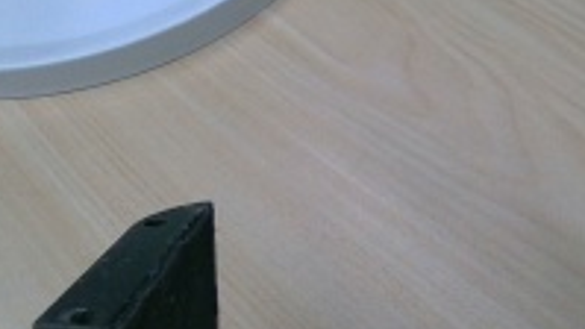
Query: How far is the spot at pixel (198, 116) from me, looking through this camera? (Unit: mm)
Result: Its depth is about 201 mm.
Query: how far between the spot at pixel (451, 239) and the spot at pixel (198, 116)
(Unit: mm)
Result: Best guess: 86 mm.
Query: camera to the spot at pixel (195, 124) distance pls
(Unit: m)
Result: The spot at pixel (195, 124) sits about 0.199 m away.
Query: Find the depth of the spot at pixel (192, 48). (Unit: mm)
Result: It's about 217 mm away.
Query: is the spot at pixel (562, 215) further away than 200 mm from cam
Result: No
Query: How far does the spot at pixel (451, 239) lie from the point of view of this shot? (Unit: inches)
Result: Close to 6.5 in.
